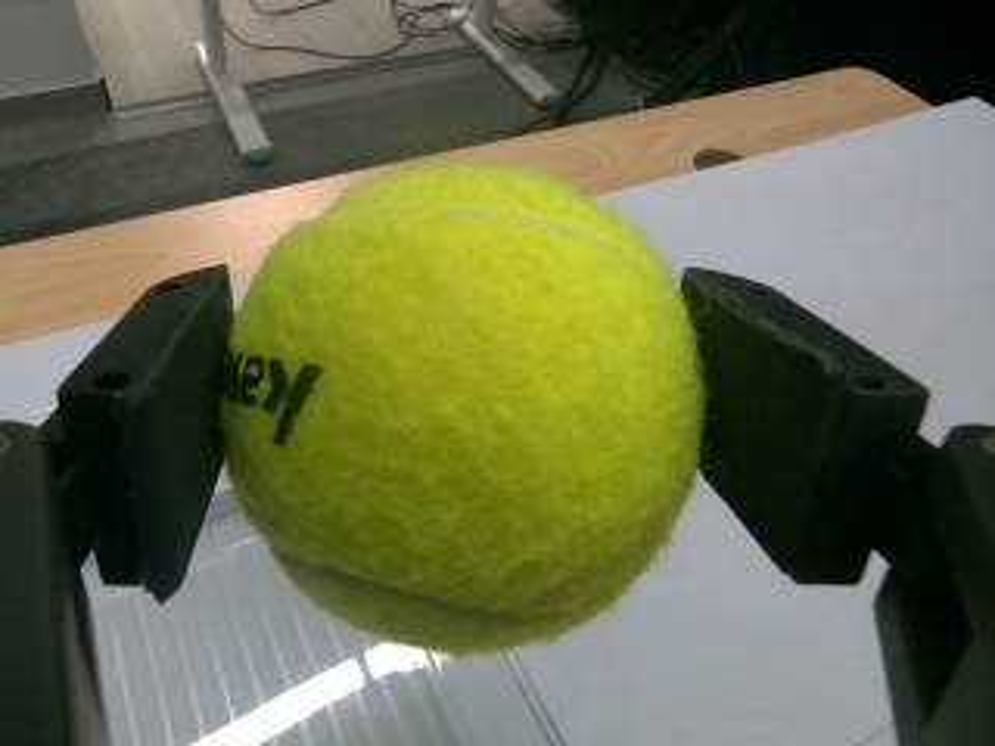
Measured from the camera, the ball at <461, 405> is 7.9 cm away.
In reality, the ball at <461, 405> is 6.5 cm wide.
